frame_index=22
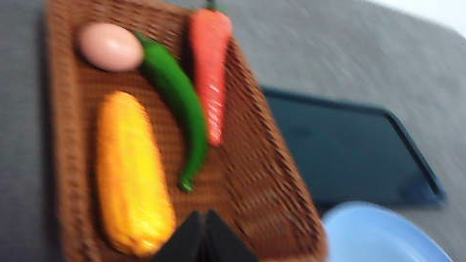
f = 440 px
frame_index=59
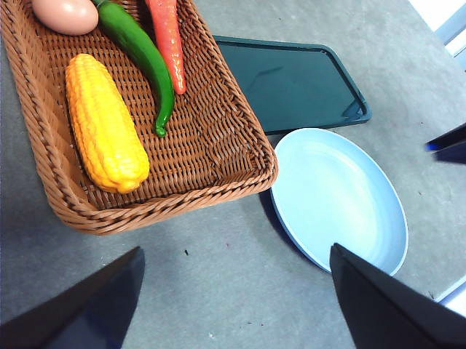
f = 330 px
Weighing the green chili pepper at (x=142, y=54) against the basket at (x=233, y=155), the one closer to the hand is the basket.
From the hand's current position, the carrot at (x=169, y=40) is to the left.
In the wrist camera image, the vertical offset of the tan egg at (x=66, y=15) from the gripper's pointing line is 104mm up.
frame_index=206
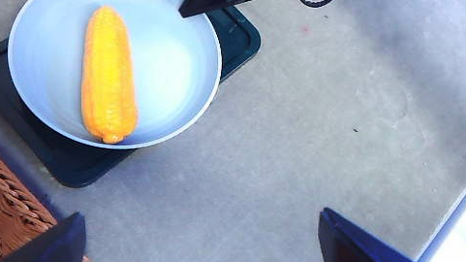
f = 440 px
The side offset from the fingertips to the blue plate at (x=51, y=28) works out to 154mm to the left.
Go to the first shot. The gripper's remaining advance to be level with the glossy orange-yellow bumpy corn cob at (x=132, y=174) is 167mm.
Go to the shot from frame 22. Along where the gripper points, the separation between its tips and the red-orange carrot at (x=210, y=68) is 317mm.
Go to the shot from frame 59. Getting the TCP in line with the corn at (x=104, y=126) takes 108mm to the left and 15mm up.
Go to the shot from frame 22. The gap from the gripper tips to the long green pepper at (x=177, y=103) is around 297mm.
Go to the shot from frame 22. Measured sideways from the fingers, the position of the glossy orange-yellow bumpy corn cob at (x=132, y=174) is 50mm to the left.
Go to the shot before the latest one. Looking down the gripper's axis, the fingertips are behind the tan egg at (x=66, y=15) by 252mm.
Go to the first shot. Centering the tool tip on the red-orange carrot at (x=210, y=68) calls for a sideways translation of 5mm to the right.
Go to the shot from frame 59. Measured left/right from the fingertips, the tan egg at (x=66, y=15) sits 168mm to the left.
